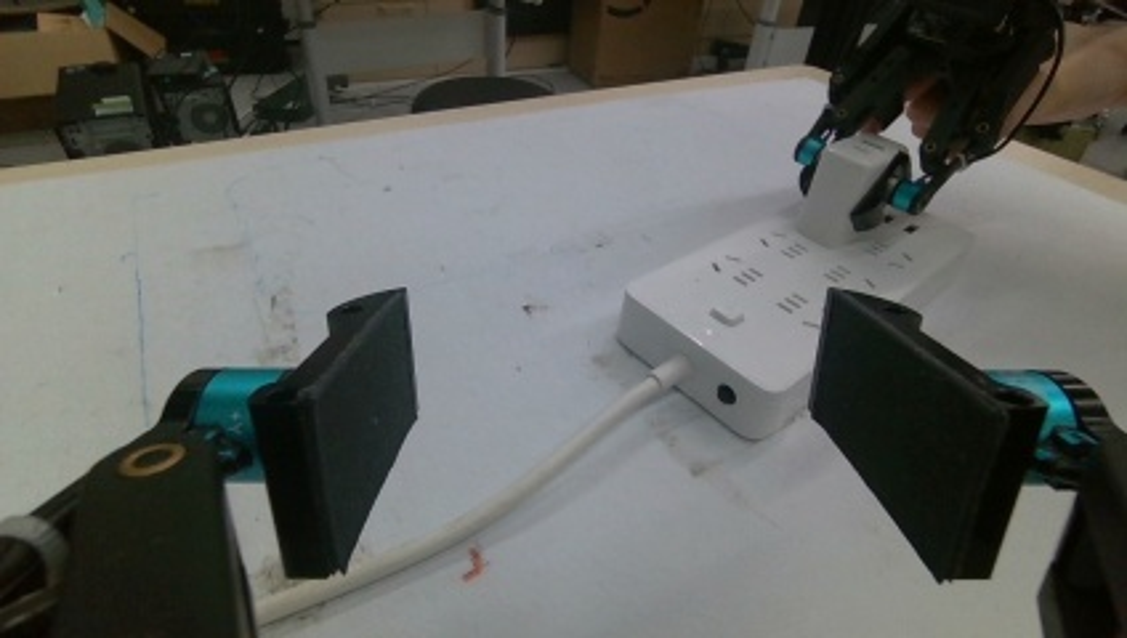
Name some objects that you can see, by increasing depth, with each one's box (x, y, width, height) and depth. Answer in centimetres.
1. black chair: [412, 77, 141, 37]; 120.2 cm
2. black computer tower: [56, 64, 103, 96]; 124.4 cm
3. black computer tower: [146, 51, 93, 93]; 143.3 cm
4. cardboard box: [0, 5, 165, 93]; 176.9 cm
5. cardboard box: [569, 0, 133, 88]; 257.1 cm

